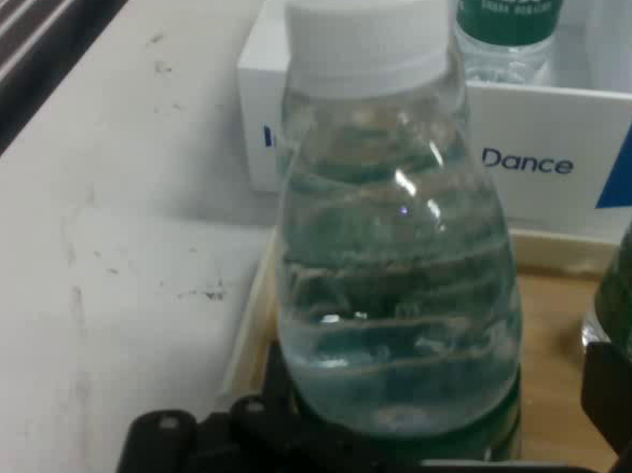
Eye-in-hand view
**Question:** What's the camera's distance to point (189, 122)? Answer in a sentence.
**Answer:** I'd estimate 0.404 m.

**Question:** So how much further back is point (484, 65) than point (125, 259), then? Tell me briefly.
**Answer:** Something like 0.070 m.

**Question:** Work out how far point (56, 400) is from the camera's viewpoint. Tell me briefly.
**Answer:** Estimated at 0.278 m.

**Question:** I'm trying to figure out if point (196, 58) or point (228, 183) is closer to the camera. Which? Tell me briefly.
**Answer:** Point (228, 183), it seems.

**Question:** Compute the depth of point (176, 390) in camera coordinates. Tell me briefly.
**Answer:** 0.281 m.

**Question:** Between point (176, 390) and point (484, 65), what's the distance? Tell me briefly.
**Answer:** approx 0.265 m

